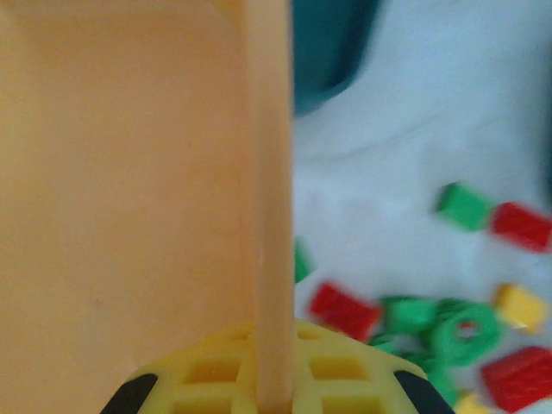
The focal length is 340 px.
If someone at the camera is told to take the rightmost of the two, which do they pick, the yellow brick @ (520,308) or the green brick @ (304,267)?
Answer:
the yellow brick
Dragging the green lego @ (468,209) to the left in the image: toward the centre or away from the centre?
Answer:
toward the centre
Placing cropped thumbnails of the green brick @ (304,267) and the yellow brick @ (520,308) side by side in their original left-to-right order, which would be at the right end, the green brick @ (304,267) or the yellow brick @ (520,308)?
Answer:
the yellow brick
